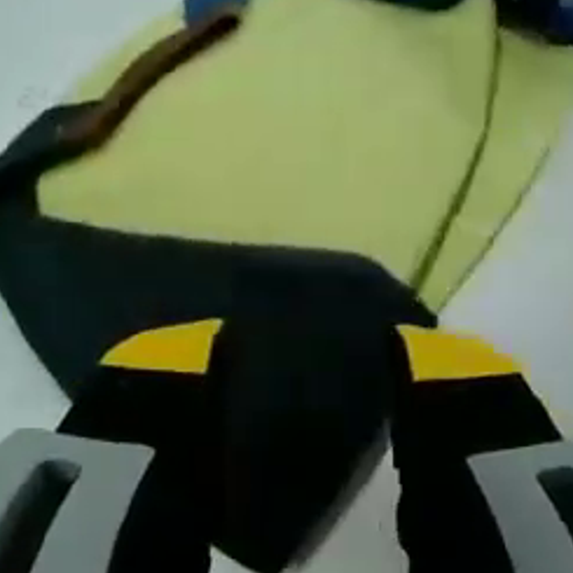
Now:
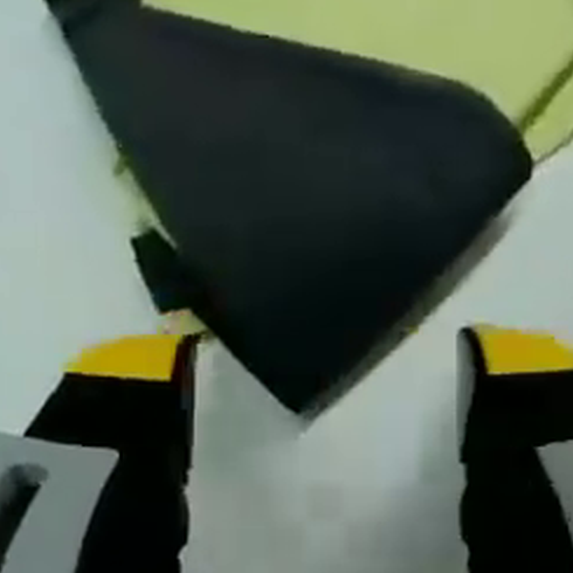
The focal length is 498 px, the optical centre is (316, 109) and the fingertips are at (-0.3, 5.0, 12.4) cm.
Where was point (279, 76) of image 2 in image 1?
[179, 278]
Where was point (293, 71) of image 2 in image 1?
[190, 271]
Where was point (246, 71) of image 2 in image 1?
[148, 279]
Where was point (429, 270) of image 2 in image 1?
[365, 433]
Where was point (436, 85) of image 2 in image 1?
[330, 263]
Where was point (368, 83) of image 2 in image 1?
[261, 272]
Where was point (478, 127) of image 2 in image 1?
[370, 295]
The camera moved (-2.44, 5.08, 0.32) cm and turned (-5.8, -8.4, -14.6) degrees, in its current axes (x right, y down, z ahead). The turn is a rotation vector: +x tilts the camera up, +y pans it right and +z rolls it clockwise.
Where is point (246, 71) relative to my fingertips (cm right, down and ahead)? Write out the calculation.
Same point in image 1: (148, 279)
Lens distortion: too large to triangulate
Depth by eye ≈ 19.4 cm
Right of the camera = (x - centre x) * depth / focal length = (246 - 316) * 19.4 / 498 = -2.7 cm
Down from the camera = (y - centre y) * depth / focal length = (71 - 109) * 19.4 / 498 = -1.5 cm
From the fingertips = (right, down, depth) - fingertips = (-2.7, -1.5, 19.4) - (-0.3, 5.0, 12.4) = (-2.4, -6.5, 7.0) cm
Is that point where the fingertips would close? no
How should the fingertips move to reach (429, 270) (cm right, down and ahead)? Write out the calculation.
Same point in image 1: (365, 433)
Lens distortion: too large to triangulate
Depth by eye ≈ 13.3 cm
Right of the camera ≈ 3.2 cm
Down from the camera ≈ 4.5 cm
From the fingertips = (right, down, depth) - fingertips = (3.2, 4.5, 13.3) - (-0.3, 5.0, 12.4) = (3.5, -0.5, 0.9) cm
Is that point where the fingertips would close? maybe
